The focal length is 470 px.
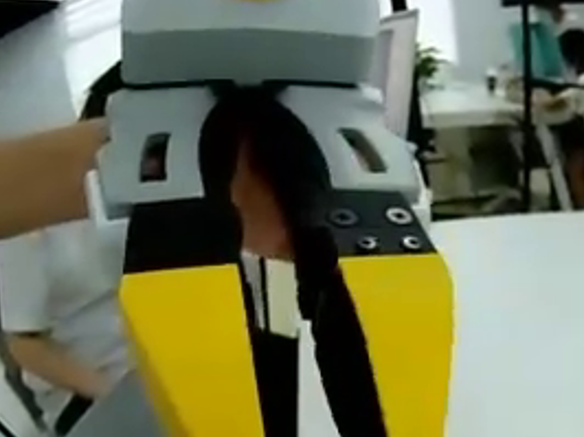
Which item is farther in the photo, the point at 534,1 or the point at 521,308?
the point at 534,1

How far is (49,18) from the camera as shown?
420.1 centimetres

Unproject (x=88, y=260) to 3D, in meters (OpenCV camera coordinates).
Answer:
(-0.367, 0.057, 0.788)

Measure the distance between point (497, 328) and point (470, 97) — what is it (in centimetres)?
223.8

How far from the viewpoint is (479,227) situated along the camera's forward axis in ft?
2.296

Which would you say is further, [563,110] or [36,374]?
[563,110]

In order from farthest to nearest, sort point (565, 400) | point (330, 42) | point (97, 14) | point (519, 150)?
point (97, 14)
point (519, 150)
point (565, 400)
point (330, 42)

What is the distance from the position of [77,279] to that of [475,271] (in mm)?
656

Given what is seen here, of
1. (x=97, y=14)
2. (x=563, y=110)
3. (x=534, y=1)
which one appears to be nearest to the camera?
(x=534, y=1)

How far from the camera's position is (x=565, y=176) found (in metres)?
2.065

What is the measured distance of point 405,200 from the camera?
11.1 centimetres

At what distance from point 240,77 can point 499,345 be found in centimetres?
39.3

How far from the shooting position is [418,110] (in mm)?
884

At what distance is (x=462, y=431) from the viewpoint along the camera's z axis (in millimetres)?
325

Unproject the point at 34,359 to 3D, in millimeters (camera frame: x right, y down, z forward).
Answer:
(-476, 220, 727)

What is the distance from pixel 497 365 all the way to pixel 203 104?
0.377 m

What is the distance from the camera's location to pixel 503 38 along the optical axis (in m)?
3.781

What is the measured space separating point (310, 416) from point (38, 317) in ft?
1.968

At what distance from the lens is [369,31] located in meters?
0.134

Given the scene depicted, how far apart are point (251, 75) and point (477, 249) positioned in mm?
567

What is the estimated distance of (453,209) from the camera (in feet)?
8.461

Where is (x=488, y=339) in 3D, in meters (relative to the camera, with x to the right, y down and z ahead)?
(0.199, 0.117, 0.431)

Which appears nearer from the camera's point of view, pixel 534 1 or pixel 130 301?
pixel 130 301
